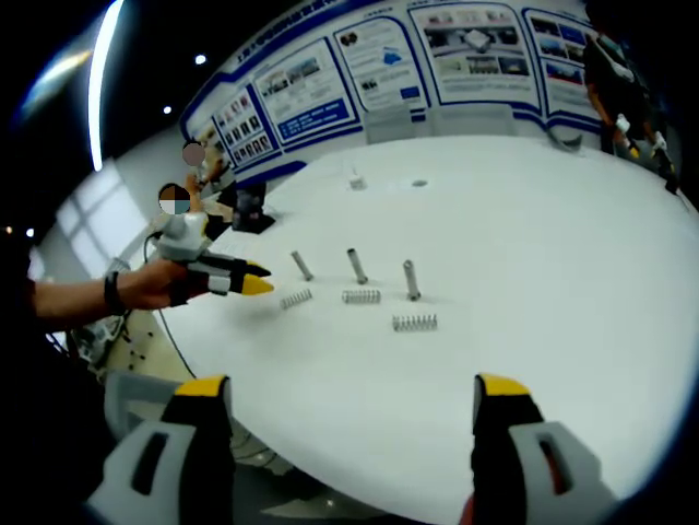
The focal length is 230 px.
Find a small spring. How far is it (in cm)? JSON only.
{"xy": [404, 323], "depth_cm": 25.5}
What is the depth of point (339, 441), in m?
0.18
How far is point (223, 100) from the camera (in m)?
2.25
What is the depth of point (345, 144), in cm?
227.1
